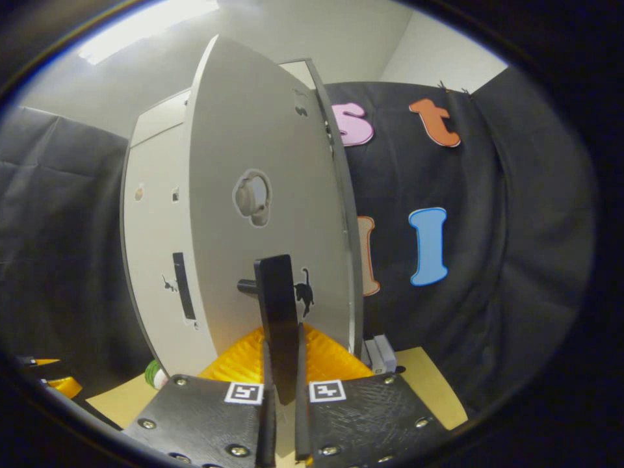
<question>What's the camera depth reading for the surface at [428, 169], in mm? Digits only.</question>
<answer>537</answer>
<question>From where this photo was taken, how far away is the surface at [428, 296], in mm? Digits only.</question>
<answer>543</answer>
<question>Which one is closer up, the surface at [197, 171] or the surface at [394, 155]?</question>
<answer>surface at [197, 171]</answer>
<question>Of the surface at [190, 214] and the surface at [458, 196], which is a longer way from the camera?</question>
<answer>surface at [458, 196]</answer>
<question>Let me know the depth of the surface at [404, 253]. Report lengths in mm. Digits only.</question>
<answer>545</answer>
